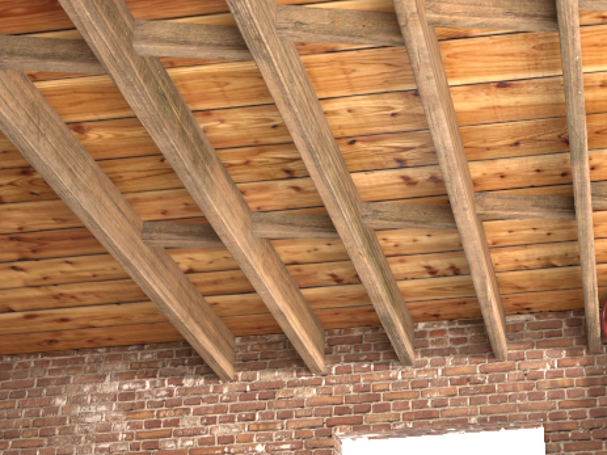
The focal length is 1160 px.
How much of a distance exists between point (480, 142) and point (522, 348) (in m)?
2.10

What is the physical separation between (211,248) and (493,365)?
1.93m

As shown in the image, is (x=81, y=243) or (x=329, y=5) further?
(x=81, y=243)

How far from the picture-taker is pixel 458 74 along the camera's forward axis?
196 inches

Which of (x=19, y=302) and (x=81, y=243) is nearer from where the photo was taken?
(x=81, y=243)

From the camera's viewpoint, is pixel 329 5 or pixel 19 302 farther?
pixel 19 302

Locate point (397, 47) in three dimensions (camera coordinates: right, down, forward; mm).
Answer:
(393, -752, 4844)

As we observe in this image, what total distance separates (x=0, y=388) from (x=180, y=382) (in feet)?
3.98

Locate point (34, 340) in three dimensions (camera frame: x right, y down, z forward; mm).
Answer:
(-1695, 725, 7772)

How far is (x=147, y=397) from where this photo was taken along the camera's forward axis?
7634 mm

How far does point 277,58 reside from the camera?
457 cm

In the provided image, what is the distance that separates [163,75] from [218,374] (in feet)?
9.47

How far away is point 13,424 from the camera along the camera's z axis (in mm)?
7799

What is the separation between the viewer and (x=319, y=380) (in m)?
7.38

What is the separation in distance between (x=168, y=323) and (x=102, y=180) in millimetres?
1841

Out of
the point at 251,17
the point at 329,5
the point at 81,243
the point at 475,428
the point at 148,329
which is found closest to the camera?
the point at 251,17

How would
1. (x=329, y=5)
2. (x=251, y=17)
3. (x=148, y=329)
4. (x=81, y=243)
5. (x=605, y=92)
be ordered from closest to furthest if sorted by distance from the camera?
(x=251, y=17) → (x=329, y=5) → (x=605, y=92) → (x=81, y=243) → (x=148, y=329)

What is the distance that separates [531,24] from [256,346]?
369cm

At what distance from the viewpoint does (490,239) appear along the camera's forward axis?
6.32 meters

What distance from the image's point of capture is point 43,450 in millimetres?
7662

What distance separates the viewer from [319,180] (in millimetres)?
5304

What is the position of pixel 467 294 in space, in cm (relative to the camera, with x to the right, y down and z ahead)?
(99, 41, 696)

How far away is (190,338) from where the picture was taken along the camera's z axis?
22.9ft
